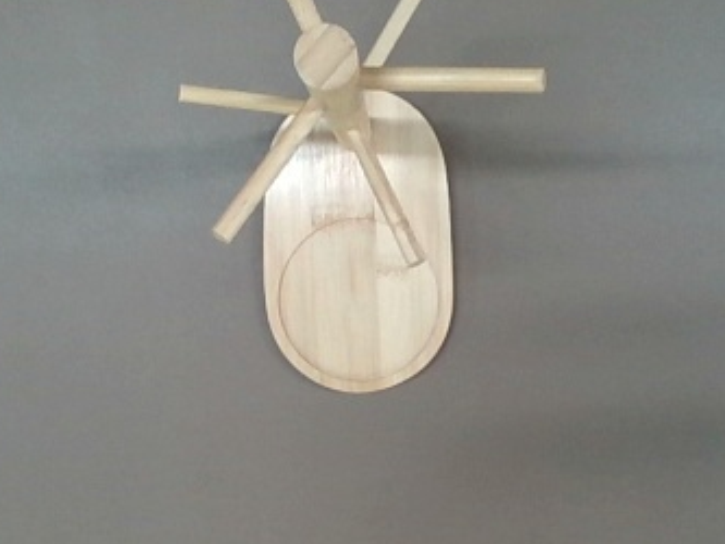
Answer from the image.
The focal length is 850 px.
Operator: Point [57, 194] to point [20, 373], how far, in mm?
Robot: Around 138 millimeters.
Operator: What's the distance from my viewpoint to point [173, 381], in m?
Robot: Maybe 0.633 meters.
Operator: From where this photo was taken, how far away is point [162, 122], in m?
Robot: Looks like 0.623 meters.
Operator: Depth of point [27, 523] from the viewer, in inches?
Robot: 25.3 inches or so.
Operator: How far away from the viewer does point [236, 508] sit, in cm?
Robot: It's about 63.8 centimeters away.
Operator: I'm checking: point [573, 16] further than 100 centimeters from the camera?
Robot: No.
